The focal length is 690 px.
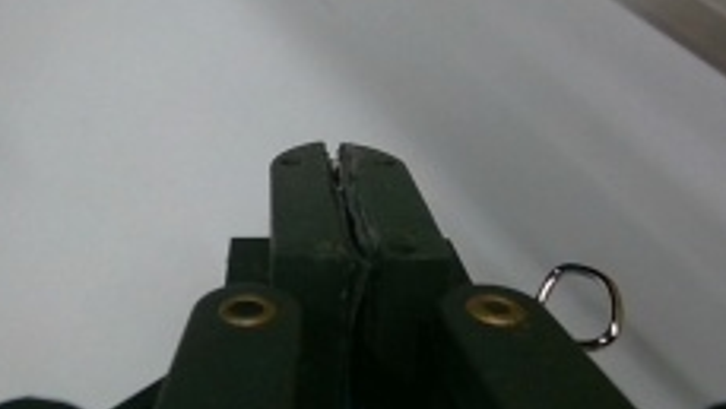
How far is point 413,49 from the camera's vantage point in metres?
0.182

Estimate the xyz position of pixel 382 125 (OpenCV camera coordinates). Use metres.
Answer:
(0.004, -0.020, 0.171)

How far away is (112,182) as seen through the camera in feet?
0.552

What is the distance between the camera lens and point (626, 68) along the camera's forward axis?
0.175 m

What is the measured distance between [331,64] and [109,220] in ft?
0.228

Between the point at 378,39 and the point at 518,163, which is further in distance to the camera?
the point at 378,39

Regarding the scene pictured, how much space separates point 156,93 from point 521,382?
142mm

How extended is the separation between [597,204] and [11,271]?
0.447 feet

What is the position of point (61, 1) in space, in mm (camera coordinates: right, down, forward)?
(-93, -63, 199)

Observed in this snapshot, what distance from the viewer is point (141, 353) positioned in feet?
0.483

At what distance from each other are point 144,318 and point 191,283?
0.043 ft

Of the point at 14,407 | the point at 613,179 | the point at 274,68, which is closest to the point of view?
the point at 14,407

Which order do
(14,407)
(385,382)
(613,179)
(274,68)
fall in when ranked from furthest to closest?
(274,68), (613,179), (385,382), (14,407)

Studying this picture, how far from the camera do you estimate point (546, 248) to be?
0.154 metres

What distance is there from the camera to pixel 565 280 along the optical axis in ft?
0.493

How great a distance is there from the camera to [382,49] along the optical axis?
18.2 centimetres

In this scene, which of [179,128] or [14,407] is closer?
[14,407]

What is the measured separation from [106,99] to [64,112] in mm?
12

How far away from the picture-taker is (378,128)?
6.74 inches

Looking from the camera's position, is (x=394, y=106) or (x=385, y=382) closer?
(x=385, y=382)

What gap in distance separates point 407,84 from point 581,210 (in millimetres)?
52

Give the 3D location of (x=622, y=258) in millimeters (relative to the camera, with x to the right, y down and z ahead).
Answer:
(53, 11, 152)

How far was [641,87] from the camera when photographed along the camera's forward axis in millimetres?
172
